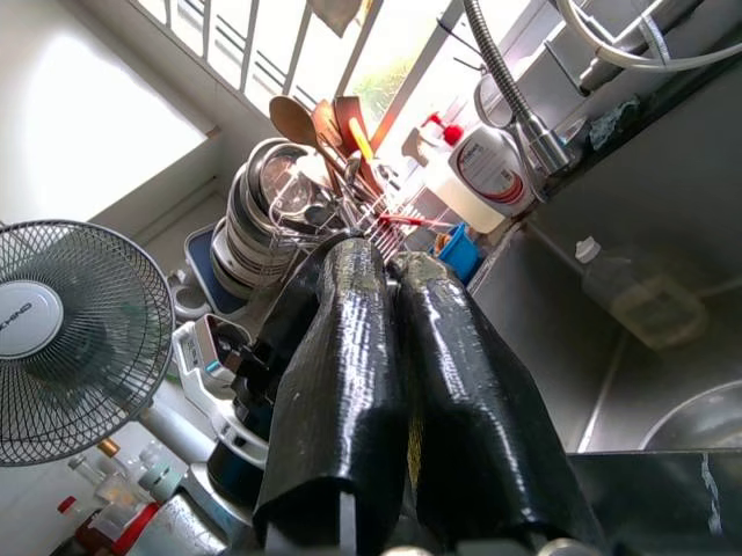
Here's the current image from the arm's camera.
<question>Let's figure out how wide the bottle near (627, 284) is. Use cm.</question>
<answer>Maybe 7.9 cm.</answer>
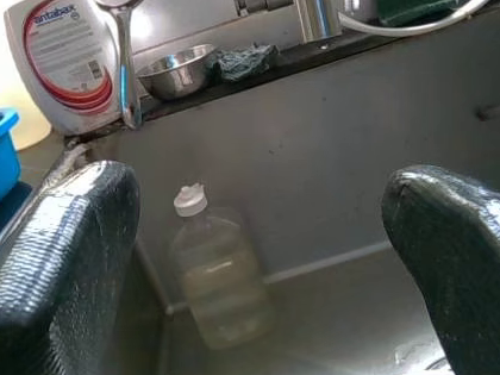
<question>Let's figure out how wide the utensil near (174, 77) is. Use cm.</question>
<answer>Maybe 6.5 cm.</answer>
